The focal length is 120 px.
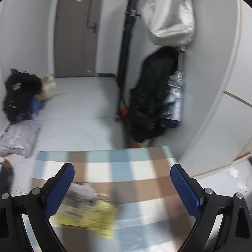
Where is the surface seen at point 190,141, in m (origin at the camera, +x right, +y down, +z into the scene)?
(0.235, 0.055, 0.408)

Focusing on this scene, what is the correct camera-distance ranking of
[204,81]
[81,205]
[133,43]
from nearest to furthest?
[81,205], [204,81], [133,43]

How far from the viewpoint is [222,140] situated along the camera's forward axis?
0.466 m

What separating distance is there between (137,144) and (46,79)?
1.345 metres

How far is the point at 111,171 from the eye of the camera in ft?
1.054

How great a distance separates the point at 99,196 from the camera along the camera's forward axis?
238 millimetres

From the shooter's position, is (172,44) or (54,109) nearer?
(172,44)

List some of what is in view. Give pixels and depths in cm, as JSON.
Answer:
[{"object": "checked tablecloth", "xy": [142, 188], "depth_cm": 29.4}, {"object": "yellow wrapper", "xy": [89, 216], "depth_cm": 19.4}]

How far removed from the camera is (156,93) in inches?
17.92

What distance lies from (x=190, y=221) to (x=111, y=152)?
30.9 centimetres

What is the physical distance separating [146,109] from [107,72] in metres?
2.030

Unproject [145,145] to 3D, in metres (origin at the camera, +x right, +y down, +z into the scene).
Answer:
(0.131, 0.126, 0.807)

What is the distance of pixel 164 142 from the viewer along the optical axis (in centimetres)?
58.6

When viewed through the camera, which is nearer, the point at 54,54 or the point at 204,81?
the point at 204,81

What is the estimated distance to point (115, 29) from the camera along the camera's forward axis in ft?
5.526

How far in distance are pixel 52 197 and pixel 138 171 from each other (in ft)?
0.971

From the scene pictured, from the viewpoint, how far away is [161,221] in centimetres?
22.5

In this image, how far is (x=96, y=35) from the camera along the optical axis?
5.622ft
